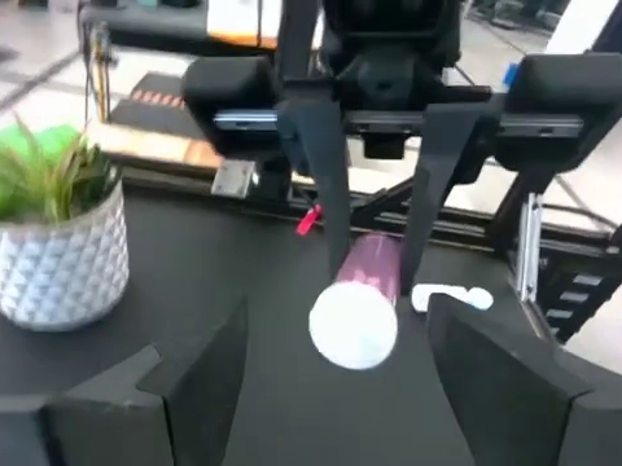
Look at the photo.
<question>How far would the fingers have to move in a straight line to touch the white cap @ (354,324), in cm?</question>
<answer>1.2cm.</answer>
